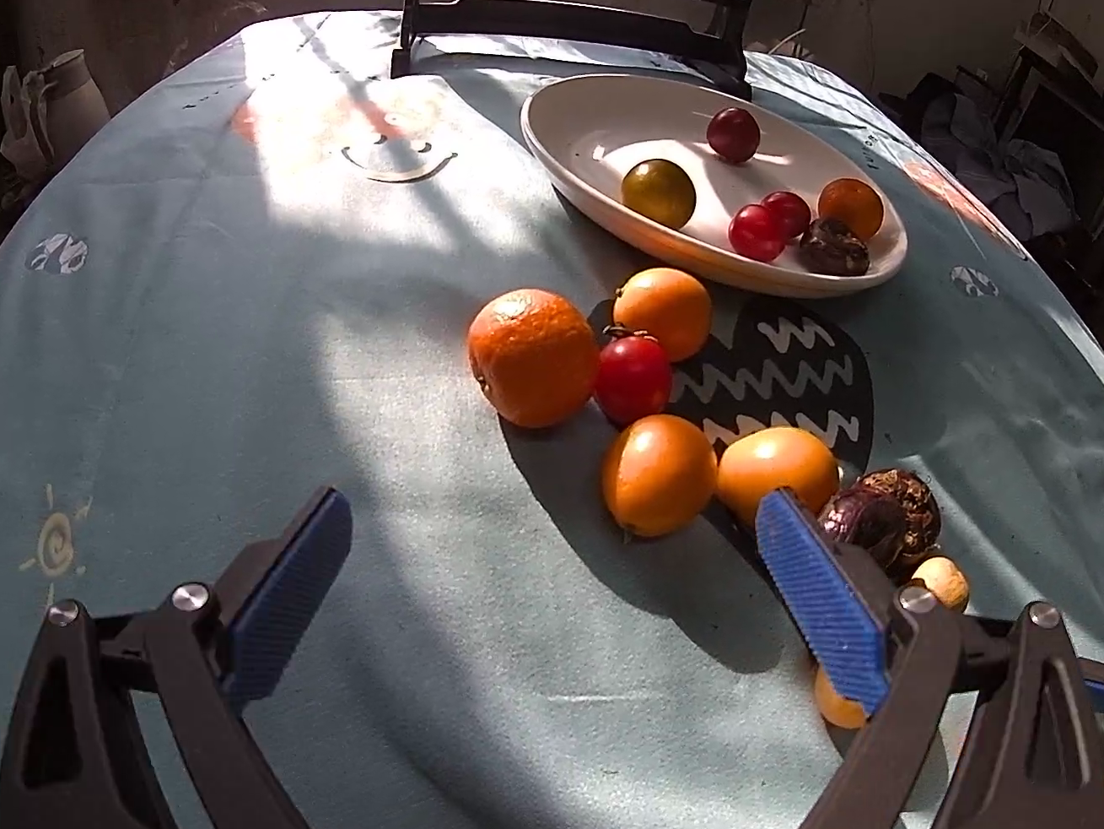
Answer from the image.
In top-left-origin pixel coordinates, would checking whether the y of the big yellow fruit at (x=658, y=477) is below the y of the red tomato at (x=756, y=236) numerically return true?
Answer:
No.
If the red tomato at (x=756, y=236) were slid sideways to the nearer side edge of the photo, which edge would it reach, left or right?
Answer:
Right.
